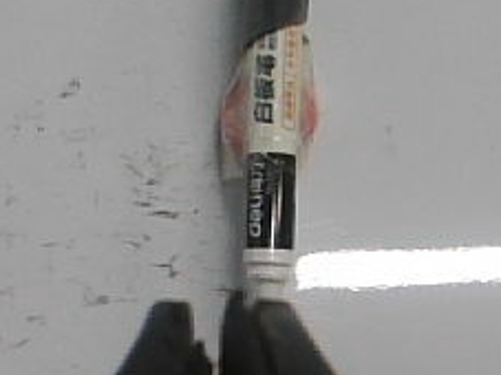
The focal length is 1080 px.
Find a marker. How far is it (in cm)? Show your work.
Location: (272, 115)
Edge pixels: (226, 98), (312, 98)
Apparent size = 312 − 226 = 86 px
Real size ≈ 2.6 cm
Depth = focal length × real size / apparent size = 1080 × 2.6 / 86 = 32.7 cm
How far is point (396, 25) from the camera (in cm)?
34.8
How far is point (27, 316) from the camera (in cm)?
33.1
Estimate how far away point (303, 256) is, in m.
0.334
